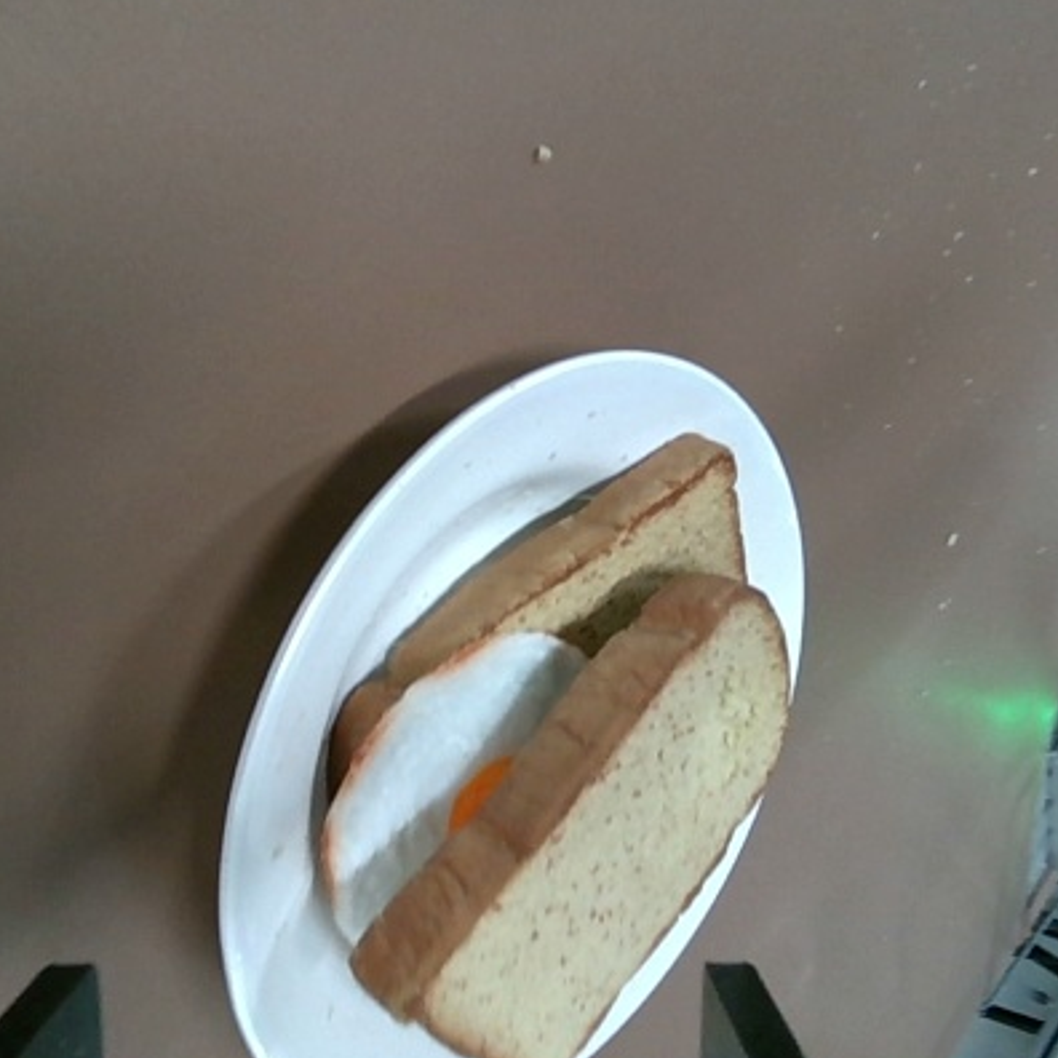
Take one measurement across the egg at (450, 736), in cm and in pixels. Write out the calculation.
Real size ≈ 8.1 cm
Edges: (329, 898), (528, 633)
Size in the image = √((528 - 329)² + (898 - 633)²) = 331 px
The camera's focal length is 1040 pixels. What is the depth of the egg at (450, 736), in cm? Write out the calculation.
Depth = focal length × real size / size in the image = 1040 × 8.1 / 331 = 25.5 cm
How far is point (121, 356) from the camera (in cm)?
19.9
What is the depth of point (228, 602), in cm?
23.0
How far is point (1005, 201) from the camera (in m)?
0.460
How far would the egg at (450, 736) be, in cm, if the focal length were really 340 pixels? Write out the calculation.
Depth = focal length × real size / size in the image = 340 × 8.1 / 331 = 8.3 cm
